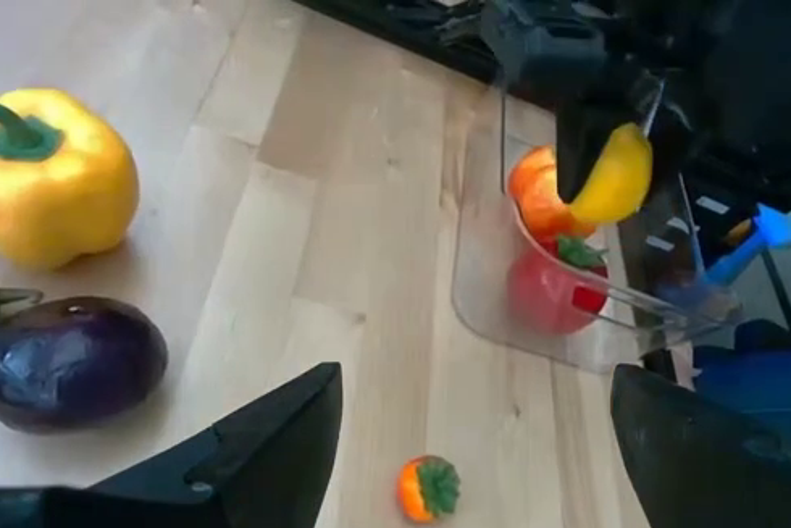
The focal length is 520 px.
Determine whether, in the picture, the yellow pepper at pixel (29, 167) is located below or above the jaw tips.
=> In the picture, the yellow pepper at pixel (29, 167) is above the jaw tips.
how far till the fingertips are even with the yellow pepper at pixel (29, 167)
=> Roughly 12.9 cm ahead of the tips.
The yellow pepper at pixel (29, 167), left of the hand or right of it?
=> Looks like left.
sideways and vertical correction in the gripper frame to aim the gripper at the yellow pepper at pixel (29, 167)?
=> Shift 18.4 cm to the left and 3.2 cm up.
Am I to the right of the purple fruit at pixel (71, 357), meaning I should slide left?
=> yes
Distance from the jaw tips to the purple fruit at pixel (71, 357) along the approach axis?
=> Something like 9.1 cm.
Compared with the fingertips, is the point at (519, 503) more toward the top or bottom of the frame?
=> The point at (519, 503) is nearer the bottom of the frame than the fingertips.
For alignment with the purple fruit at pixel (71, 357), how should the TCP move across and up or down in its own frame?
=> The alignment correction needed for the purple fruit at pixel (71, 357) in the gripper's frame is 15.7 cm to the left and 3.9 cm down.
